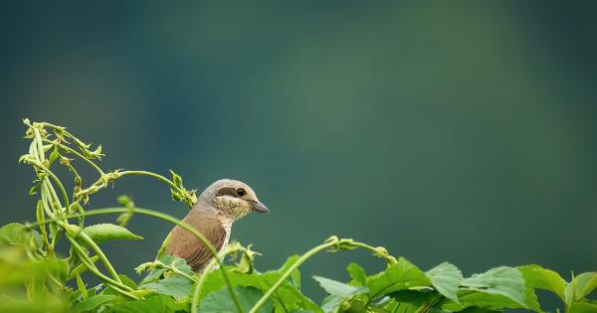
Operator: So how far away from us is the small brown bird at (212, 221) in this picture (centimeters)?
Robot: Around 69.1 centimeters
